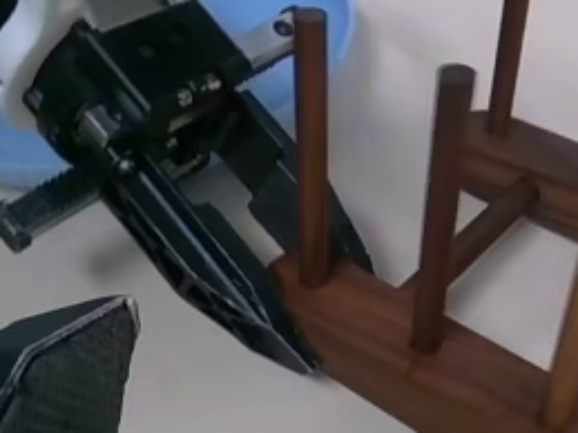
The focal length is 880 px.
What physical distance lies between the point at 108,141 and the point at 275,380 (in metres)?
0.081

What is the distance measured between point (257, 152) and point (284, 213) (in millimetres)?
21

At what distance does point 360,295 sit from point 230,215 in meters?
0.068

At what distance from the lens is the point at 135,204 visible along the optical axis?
25.1 centimetres

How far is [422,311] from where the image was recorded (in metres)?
0.225

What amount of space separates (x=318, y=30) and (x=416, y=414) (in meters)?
0.102

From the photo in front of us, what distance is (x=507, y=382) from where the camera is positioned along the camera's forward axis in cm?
22.4

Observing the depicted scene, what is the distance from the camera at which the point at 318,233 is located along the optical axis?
24.1 centimetres

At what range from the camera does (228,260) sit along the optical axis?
0.795 feet

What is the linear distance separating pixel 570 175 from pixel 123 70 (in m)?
0.147

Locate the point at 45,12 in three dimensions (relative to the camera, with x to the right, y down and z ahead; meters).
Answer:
(-0.062, -0.052, 0.234)

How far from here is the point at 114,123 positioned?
24.6cm

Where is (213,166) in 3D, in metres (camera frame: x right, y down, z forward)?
(-0.026, -0.017, 0.315)

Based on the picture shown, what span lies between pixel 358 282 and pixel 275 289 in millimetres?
24

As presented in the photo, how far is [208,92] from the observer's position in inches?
10.12

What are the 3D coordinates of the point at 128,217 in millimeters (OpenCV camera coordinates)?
(-45, 1, 257)

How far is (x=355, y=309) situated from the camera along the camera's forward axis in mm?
244

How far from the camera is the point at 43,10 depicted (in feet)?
0.766
